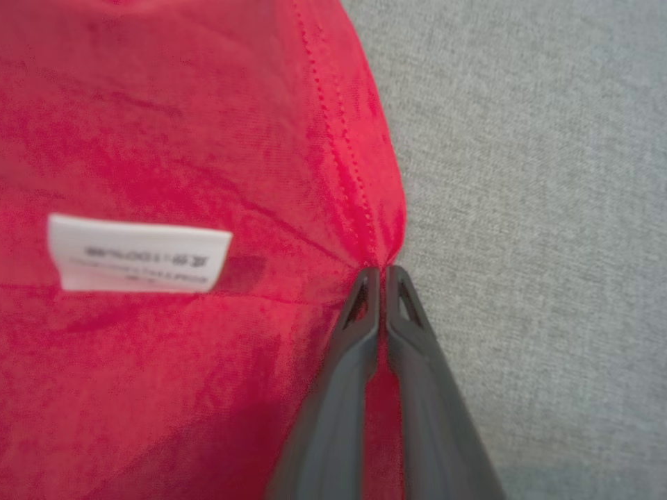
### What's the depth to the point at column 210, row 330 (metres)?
about 0.092 metres

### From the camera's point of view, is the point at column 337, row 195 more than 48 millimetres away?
yep

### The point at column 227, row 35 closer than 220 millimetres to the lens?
yep

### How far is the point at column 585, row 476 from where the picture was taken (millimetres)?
about 90 millimetres

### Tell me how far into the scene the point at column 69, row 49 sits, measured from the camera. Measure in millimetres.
about 100 millimetres

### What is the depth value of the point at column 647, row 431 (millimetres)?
about 92 millimetres

